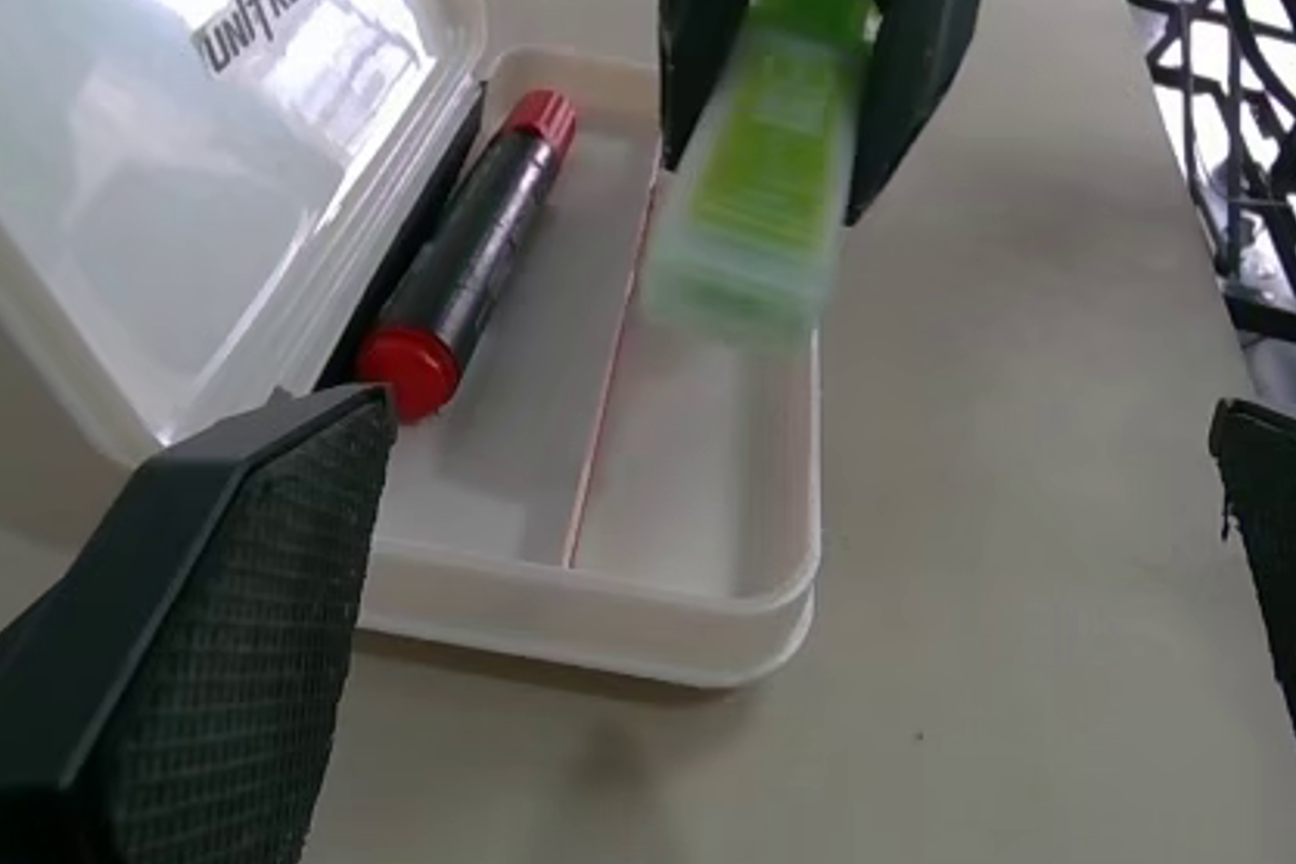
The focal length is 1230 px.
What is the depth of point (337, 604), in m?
0.089
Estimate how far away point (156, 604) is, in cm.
6.3
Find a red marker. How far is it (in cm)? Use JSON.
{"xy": [464, 250], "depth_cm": 24.0}
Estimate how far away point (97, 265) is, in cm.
17.4
